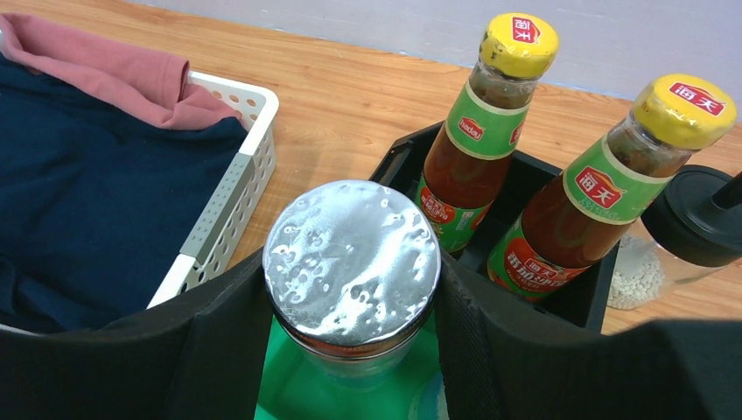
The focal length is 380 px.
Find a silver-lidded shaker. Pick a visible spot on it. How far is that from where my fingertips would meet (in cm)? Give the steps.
Where the fingertips would meet: at (352, 257), depth ≈ 14.9 cm
Silver-lidded shaker: at (351, 254), depth ≈ 11.7 cm
Ahead = object depth - fingertip depth = 11.7 - 14.9 = -3.2 cm
Right of the fingertips ≈ 0.1 cm
Down from the fingertips ≈ -0.5 cm
Straight-line distance = √(ahead² + right² + down²) = √((-3.2)² + 0.1² + (-0.5)²) = 3.2 cm
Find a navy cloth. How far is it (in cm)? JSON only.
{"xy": [109, 179], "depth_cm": 27.3}
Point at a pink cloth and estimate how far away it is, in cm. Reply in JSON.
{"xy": [132, 76], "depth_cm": 29.1}
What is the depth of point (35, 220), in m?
0.253
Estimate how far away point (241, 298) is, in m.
0.107
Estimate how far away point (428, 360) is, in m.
0.269
